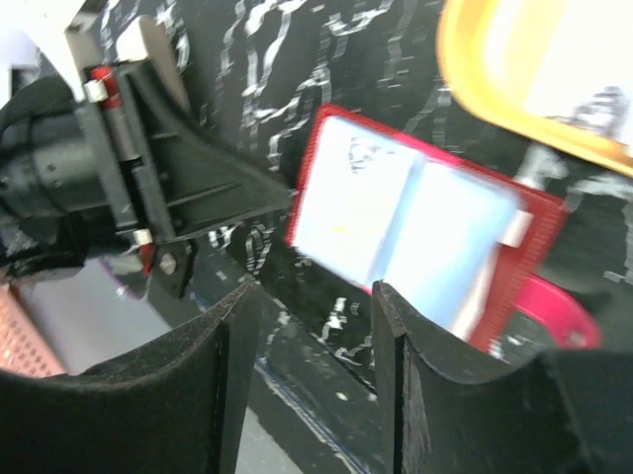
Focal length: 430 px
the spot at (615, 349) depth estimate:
200 mm
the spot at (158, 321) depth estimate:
475 mm
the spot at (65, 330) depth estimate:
655 mm
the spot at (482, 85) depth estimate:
196 mm
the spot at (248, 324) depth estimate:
134 mm
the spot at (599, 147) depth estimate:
182 mm
